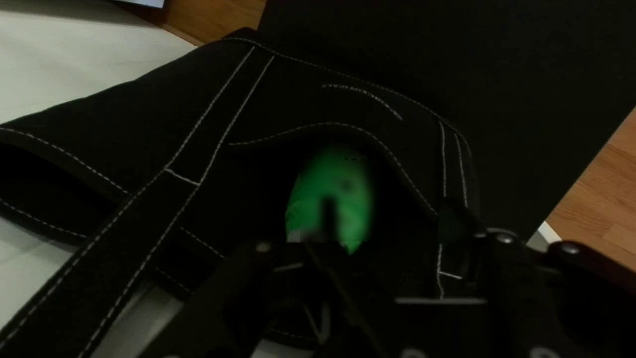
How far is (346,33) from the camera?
21.91 inches

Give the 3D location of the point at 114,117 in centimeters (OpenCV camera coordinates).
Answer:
(-14.6, -4.5, 25.9)

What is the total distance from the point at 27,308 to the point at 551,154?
25.04 inches

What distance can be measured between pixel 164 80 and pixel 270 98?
0.297 ft

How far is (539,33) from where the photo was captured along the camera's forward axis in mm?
507

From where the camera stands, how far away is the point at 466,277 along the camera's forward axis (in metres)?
0.139

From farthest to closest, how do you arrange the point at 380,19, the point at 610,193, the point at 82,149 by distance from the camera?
the point at 610,193 > the point at 380,19 > the point at 82,149

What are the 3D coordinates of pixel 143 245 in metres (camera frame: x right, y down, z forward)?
(-0.096, 0.036, 0.199)

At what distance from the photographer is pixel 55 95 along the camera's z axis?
0.458m

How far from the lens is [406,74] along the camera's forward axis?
0.561m

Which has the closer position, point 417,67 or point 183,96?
point 183,96

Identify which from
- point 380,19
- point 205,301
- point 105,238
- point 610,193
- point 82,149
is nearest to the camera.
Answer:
point 205,301

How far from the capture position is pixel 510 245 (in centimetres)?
12.0

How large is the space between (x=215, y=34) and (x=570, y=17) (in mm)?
855

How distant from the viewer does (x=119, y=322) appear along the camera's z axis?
0.803 ft

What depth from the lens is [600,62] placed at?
1.658ft

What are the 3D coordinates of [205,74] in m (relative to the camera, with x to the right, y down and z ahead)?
(-0.103, -0.095, 0.328)

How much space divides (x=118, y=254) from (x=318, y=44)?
468 mm

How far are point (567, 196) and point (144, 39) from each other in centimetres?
117.0

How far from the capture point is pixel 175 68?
332 millimetres

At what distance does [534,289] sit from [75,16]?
95.3 cm

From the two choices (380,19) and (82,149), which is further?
(380,19)
